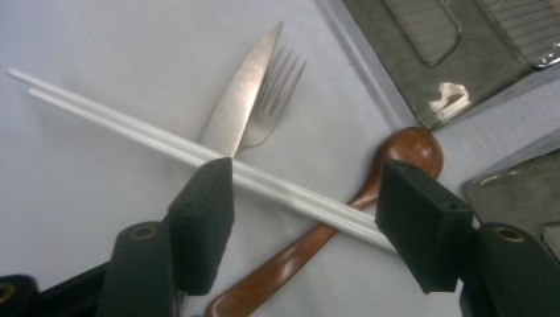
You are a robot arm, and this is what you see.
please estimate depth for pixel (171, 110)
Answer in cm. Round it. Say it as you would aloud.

seventeen centimetres

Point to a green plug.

green plug not found

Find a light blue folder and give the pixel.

no light blue folder in view

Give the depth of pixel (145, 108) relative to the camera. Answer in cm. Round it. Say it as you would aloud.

seventeen centimetres

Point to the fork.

(278, 85)

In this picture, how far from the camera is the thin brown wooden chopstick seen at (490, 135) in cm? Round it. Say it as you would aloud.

not in view

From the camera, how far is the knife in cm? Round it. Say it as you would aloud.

sixteen centimetres

